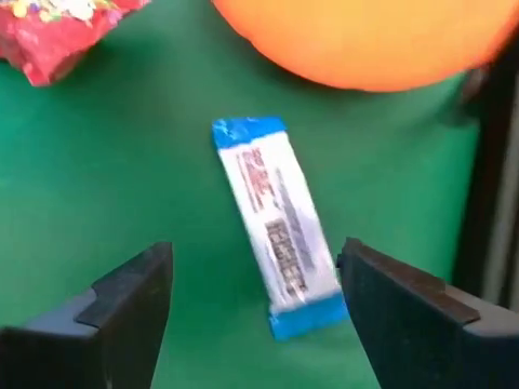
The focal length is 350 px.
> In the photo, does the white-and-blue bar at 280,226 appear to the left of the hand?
no
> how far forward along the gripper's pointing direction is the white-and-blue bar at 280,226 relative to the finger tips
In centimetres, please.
3.7 centimetres
